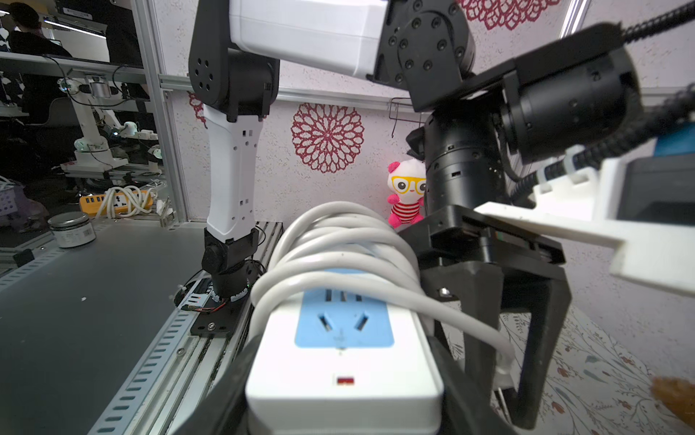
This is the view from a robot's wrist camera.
Of point <282, 142> and point <581, 380>, which sits deeper in the scene?
point <282, 142>
If I'm looking through this camera, how far away is point <293, 125>?
roughly 27.3 inches
Along the viewing direction, how far away is point <328, 88>?
roughly 25.9 inches
What depth would a depth sensor at the camera report for point <87, 169>?
roughly 38.8 inches
